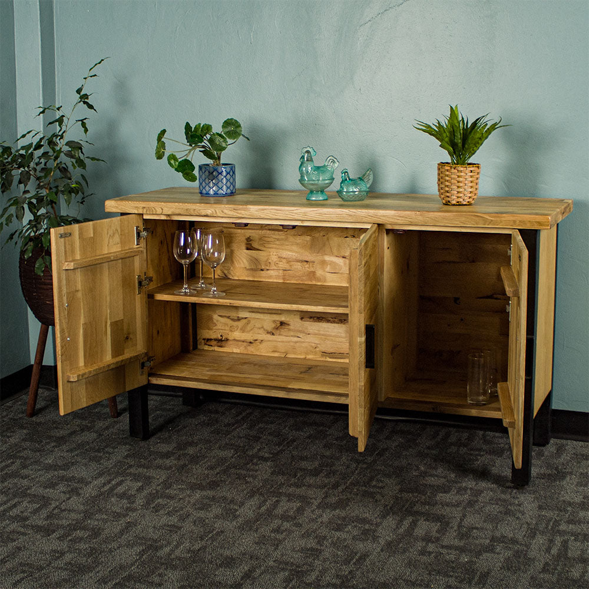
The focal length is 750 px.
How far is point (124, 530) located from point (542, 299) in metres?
1.63

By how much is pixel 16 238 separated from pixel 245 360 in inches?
51.6

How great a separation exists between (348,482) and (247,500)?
371 millimetres

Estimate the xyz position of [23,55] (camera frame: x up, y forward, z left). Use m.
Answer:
(1.09, 3.39, 1.23)

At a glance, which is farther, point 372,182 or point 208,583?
point 372,182

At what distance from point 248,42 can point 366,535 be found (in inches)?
81.3

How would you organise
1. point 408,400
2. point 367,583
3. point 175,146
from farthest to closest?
point 175,146
point 408,400
point 367,583

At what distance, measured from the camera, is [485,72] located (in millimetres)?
2895

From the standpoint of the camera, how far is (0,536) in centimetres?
229

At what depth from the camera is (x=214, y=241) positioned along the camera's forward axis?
2885 millimetres

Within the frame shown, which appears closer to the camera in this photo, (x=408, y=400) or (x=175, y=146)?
(x=408, y=400)

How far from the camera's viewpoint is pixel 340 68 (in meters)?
3.07

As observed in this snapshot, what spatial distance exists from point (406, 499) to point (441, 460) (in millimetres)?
346

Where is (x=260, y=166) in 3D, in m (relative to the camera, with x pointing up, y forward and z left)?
(0.56, 3.27, 0.15)

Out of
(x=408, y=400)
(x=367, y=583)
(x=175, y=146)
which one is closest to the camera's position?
(x=367, y=583)

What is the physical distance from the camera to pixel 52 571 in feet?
6.88

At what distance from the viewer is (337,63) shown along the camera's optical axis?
10.1 ft

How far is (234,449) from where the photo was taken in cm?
292

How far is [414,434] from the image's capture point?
3.04 meters

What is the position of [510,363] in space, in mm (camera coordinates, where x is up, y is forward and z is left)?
(-235, 2557, -740)

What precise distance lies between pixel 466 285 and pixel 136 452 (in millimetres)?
1482

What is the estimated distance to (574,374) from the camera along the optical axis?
3018mm

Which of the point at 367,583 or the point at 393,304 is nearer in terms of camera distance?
the point at 367,583
